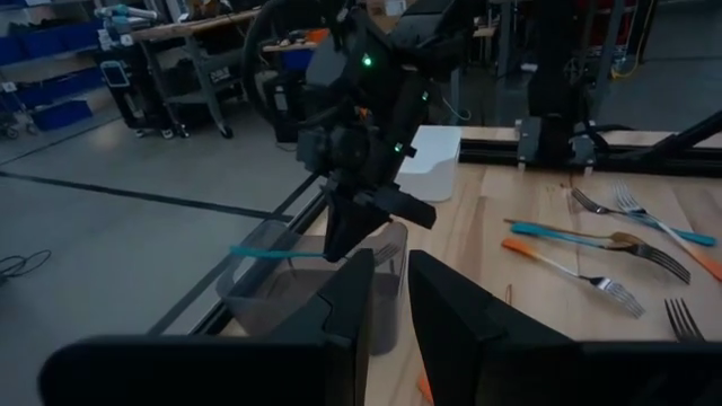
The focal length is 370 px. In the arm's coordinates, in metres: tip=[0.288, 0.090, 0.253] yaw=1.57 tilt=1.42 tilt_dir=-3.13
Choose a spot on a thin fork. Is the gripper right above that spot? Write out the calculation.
Thin fork: at (685, 328)
Spot straight below the gripper: below the image
Gap right in the image ≈ 0.282 m
Gap up in the image ≈ 0.170 m
Image right, in the arm's axes = (cos(yaw), sin(yaw)) = (cos(1.57), sin(1.57)) = (0.001, 1.000)
Image up, in the arm's axes = (-sin(yaw), cos(yaw)) = (-1.000, 0.001)
Move = gap right * image right + gap up * image up = 0.282 * (0.001, 1.000) + 0.170 * (-1.000, 0.001) = (-0.170, 0.282) m
New position = tip + move = (0.288, 0.090) + (-0.170, 0.282) = (0.118, 0.372) m
Distance to move = sqrt((-0.170)^2 + 0.282^2) = 0.329 m
Lined up (within 0.02 m)? 0.329 >= 0.02, so no
